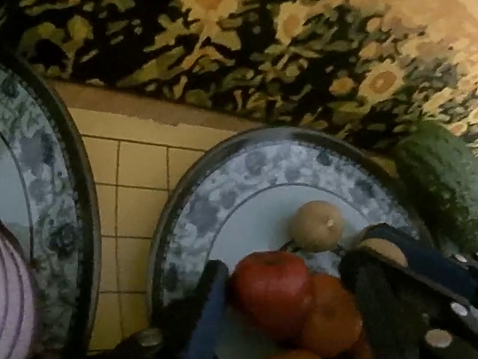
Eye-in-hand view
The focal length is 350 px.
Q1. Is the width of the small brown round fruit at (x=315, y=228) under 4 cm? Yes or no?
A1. Yes

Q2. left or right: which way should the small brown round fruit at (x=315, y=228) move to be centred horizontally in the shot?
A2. Left

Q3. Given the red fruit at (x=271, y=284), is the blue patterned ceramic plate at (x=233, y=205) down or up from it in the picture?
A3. Up

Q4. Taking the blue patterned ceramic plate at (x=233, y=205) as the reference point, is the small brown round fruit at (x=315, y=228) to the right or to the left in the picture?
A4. Right

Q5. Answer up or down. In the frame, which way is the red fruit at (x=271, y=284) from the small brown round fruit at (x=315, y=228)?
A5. Down

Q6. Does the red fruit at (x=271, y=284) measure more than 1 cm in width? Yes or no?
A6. Yes

